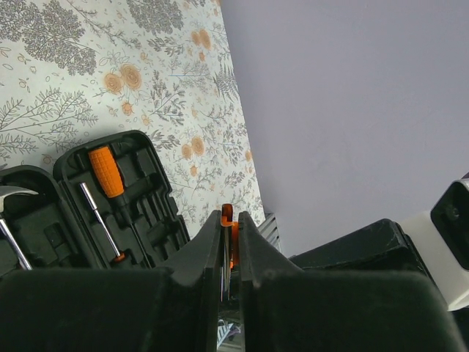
- A vertical line starts at the photo's centre and slides sideways. To reach a side edge without ever crossing the orange handle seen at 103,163, which way should it slide, right or left?
- Right
- Where, left or right, would the black case seen at 56,229 be in a left-right mirrored copy of the picture?
- Right
